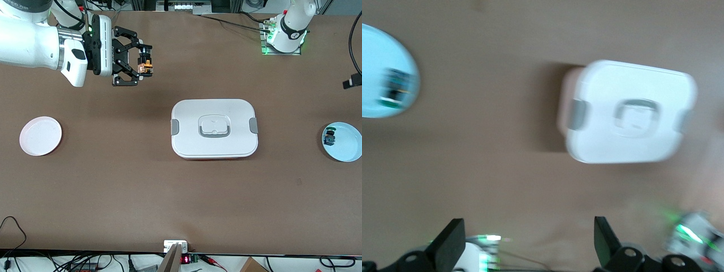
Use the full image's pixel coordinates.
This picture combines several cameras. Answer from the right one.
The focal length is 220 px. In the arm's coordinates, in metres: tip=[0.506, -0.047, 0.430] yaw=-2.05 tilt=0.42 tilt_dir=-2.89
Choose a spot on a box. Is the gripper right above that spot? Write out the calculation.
Box: pixel (628, 110)
Spot straight below the gripper: (490, 100)
Gap right in the picture ≈ 0.304 m
Gap up in the picture ≈ -0.020 m
Picture right, in the arm's axes = (cos(yaw), sin(yaw)) = (cos(-2.05), sin(-2.05)) = (-0.461, -0.887)
Picture up, in the arm's axes = (-sin(yaw), cos(yaw)) = (0.887, -0.461)
Move = gap right * picture right + gap up * picture up = 0.304 * (-0.461, -0.887) + (-0.020) * (0.887, -0.461) = (-0.158, -0.260) m
Goal = tip + move = (0.506, -0.047) + (-0.158, -0.260) = (0.348, -0.307) m
Distance to move = sqrt((-0.158)^2 + (-0.260)^2) = 0.304 m
Lined up (within 0.02 m)? 0.304 >= 0.02, so no
